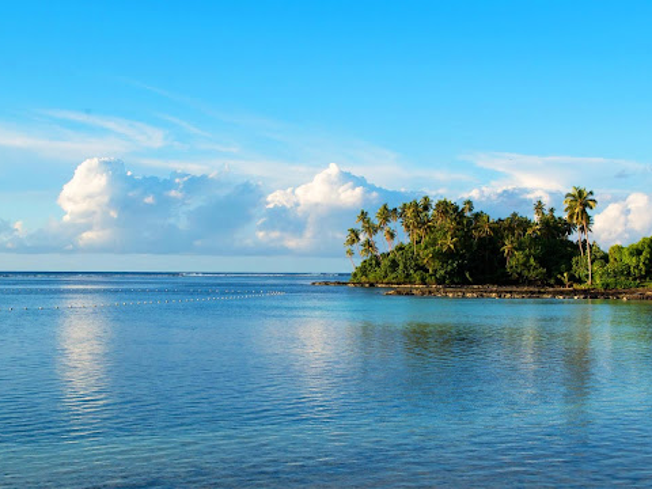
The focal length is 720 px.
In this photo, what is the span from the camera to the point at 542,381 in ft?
105

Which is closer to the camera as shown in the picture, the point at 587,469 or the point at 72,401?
the point at 587,469

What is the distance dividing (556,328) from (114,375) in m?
41.7

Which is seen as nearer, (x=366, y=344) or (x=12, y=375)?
(x=12, y=375)

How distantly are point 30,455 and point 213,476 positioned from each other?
553 centimetres

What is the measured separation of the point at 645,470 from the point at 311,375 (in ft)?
59.5

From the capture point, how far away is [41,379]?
106 feet

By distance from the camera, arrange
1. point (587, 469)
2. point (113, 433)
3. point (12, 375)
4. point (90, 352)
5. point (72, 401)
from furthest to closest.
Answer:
1. point (90, 352)
2. point (12, 375)
3. point (72, 401)
4. point (113, 433)
5. point (587, 469)

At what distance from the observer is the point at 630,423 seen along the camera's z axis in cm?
2343

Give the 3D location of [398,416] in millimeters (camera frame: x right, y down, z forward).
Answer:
(2499, 5904, 24542)

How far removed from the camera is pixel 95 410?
83.6 ft

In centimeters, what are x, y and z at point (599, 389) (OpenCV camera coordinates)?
(1157, 612, 3001)

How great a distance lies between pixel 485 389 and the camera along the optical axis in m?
30.0

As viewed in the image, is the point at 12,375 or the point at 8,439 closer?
the point at 8,439

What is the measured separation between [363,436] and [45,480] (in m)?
8.97

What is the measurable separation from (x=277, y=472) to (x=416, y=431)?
19.1 ft

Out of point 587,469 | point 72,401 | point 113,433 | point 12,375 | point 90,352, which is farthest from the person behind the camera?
point 90,352

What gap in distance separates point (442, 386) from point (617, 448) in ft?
36.1

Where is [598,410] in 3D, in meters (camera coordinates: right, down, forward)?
(9.75, 5.96, 25.41)

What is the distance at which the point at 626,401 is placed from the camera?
27.2 meters

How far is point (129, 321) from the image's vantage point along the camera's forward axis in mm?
71715

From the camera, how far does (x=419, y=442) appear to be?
68.7 feet

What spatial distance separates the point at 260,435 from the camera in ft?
71.5
